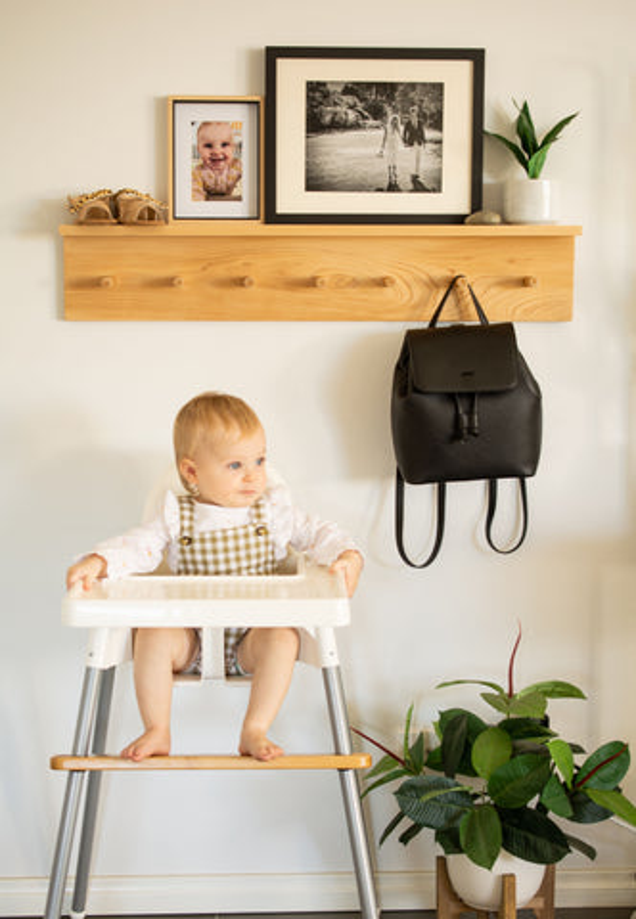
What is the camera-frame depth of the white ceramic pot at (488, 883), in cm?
197.6
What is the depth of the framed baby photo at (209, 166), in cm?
208.2
